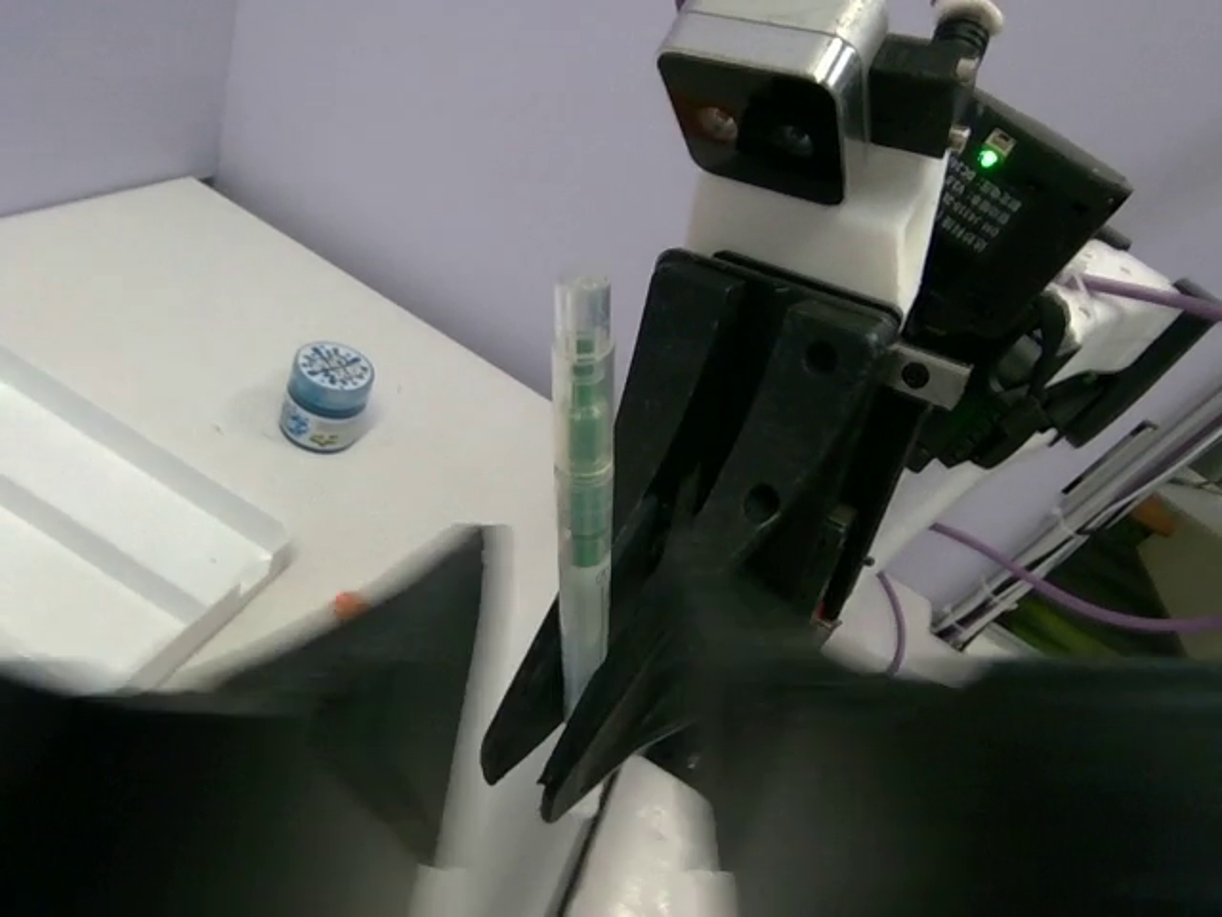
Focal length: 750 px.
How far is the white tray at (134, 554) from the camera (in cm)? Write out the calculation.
Actual size: about 16.8 cm
Edge pixels: (15, 658), (151, 444)
Size in the image = sqrt((151 - 15)^2 + (658 - 444)^2) = 254 px
Distance from the camera = focal length * actual size / size in the image = 750 * 16.8 / 254 = 49.6 cm
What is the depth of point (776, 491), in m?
0.17
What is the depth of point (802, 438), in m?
0.16
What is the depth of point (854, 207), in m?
0.17
